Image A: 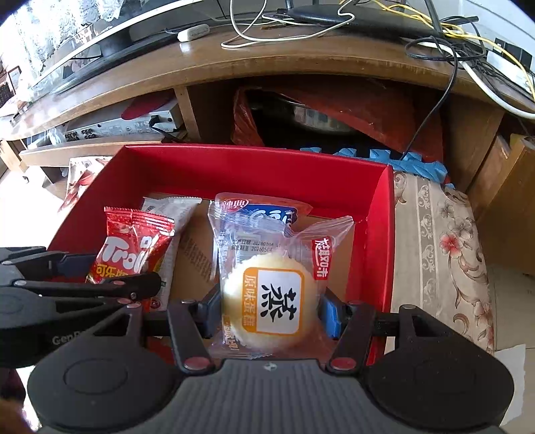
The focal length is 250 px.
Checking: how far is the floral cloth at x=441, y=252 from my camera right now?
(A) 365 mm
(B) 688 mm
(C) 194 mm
(C)
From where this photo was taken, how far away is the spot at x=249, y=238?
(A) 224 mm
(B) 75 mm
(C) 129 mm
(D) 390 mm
(C)
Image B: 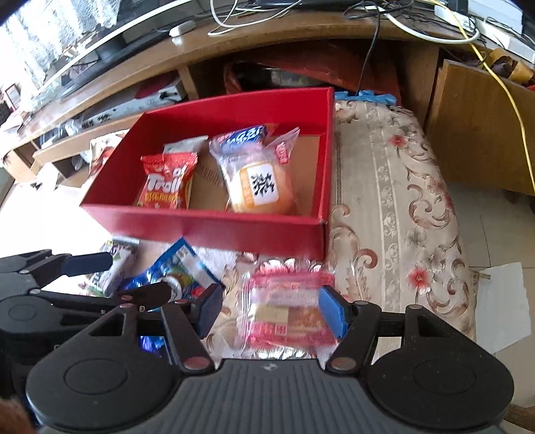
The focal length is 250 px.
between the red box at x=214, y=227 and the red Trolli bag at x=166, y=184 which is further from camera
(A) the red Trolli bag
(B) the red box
(A)
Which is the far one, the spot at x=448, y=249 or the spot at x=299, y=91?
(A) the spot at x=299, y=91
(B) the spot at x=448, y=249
(A)
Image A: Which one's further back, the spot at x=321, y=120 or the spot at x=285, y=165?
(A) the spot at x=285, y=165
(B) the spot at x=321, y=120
(B)
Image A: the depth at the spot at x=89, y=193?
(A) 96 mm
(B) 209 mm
(B)
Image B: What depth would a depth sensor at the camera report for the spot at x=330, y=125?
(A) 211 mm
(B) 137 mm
(A)
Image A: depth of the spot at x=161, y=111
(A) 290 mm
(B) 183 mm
(A)
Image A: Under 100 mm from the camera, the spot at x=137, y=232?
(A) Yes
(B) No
(B)
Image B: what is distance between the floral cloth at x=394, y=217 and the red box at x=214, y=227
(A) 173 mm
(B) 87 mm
(A)
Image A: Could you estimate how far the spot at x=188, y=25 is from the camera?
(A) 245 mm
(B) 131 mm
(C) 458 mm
(C)
